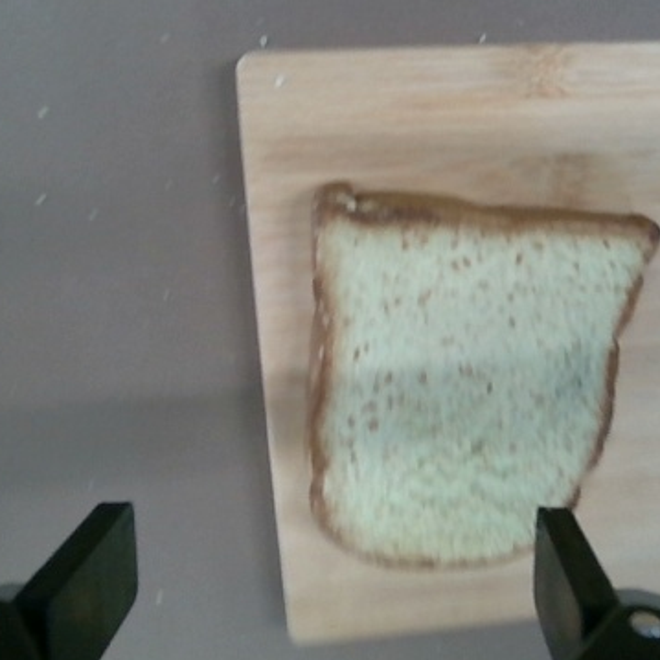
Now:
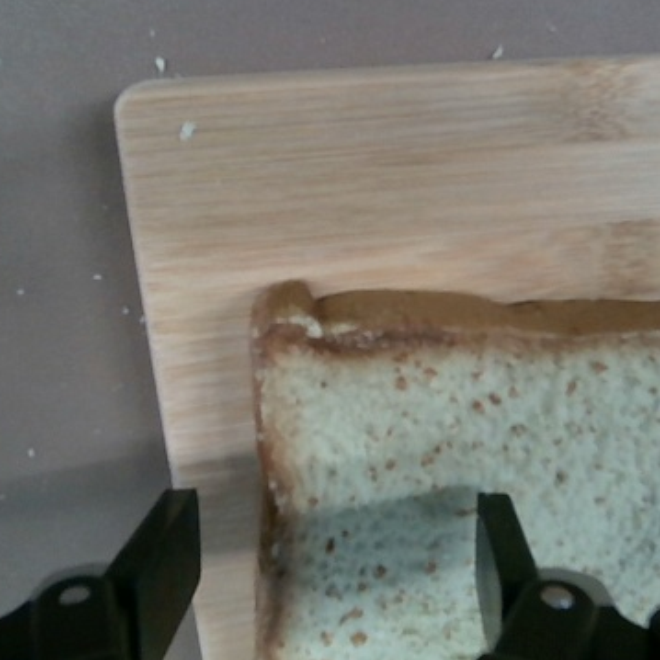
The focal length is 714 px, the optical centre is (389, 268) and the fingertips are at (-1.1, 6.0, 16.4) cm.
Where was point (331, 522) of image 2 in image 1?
[357, 337]
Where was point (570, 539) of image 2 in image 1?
[520, 370]
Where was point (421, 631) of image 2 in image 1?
[416, 425]
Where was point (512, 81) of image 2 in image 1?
[485, 56]
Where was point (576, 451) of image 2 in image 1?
[522, 304]
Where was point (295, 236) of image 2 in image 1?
[342, 152]
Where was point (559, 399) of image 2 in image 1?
[510, 266]
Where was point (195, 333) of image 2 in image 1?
[277, 213]
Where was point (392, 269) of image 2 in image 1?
[405, 178]
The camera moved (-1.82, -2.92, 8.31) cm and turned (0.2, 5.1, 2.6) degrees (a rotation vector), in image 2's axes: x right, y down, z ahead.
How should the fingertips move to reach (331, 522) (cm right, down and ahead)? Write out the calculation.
Same point in image 1: (357, 337)
Lens distortion: small
Corrected for the turn = (357, 337) rotated by (-0.2, -5.1, -2.6) degrees = (296, 343)
Shift in y = 343 - 522 = -179 px
Pixels from centre = 343 - 268 = 75 px
Depth = (focal length * move down - pixels from centre * move ahead) / shift = (714 * (-2.92) - 75 * 8.31) / (-179) = (-2084.88 - 623.25) / (-179) = -2708.13 / (-179) = 15.1 cm
Right of the camera = (x - centre x) * depth / focal length = (331 - 389) * 15.1 / 714 = -1.2 cm
Down from the camera = (y - centre y) * depth / focal length = (522 - 268) * 15.1 / 714 = 5.4 cm
Offset = (right, down, depth) - fingertips = (-1.2, 5.4, 15.1) - (-1.1, 6.0, 16.4) = (-0.1, -0.6, -1.3) cm
If I closed now, would that point be between the fingertips? yes
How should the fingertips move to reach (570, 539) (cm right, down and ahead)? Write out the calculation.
Same point in image 1: (520, 370)
Lens distortion: small
Corrected for the turn = (520, 370) rotated by (-0.2, -5.1, -2.6) degrees = (460, 367)
Shift in y = 367 - 539 = -172 px
Pixels from centre = 367 - 268 = 99 px
Depth = (focal length * move down - pixels from centre * move ahead) / shift = (714 * (-2.92) - 99 * 8.31) / (-172) = (-2084.88 - 822.69) / (-172) = -2907.57 / (-172) = 16.9 cm
Right of the camera = (x - centre x) * depth / focal length = (570 - 389) * 16.9 / 714 = 4.3 cm
Down from the camera = (y - centre y) * depth / focal length = (539 - 268) * 16.9 / 714 = 6.4 cm
Offset = (right, down, depth) - fingertips = (4.3, 6.4, 16.9) - (-1.1, 6.0, 16.4) = (5.4, 0.4, 0.5) cm
If I closed now, would that point be between the fingertips? no
